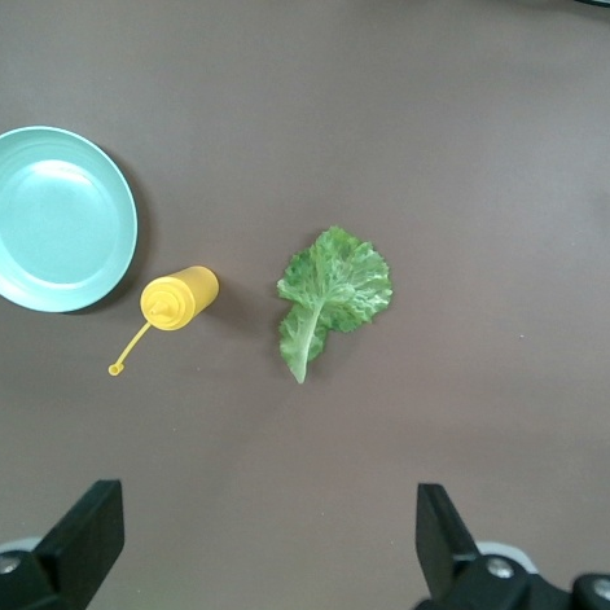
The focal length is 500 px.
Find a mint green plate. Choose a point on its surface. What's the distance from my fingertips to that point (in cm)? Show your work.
Where the fingertips would meet: pixel (274, 495), depth ~ 16.4 cm
Mint green plate: pixel (47, 219), depth ~ 56.1 cm
Ahead = object depth - fingertip depth = 56.1 - 16.4 = 39.7 cm
Right of the fingertips ~ -28.2 cm
Down from the fingertips ~ -16.5 cm
Distance = sqrt(ahead**2 + right**2 + down**2) = sqrt(39.7**2 + (-28.2)**2 + (-16.5)**2) = 51.4 cm
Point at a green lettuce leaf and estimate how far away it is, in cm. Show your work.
Location: (337, 281)
Edge pixels: (282, 333), (374, 251)
Size in pixels = sqrt((374 - 282)**2 + (333 - 251)**2) = 123 px
True size ~ 13.9 cm
Depth = focal length * true size / size in pixels = 500 * 13.9 / 123 = 56.5 cm
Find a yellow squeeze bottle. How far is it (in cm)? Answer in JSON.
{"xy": [172, 298], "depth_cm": 42.9}
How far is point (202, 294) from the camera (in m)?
0.499
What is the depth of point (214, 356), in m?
0.592
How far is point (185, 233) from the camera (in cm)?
56.8
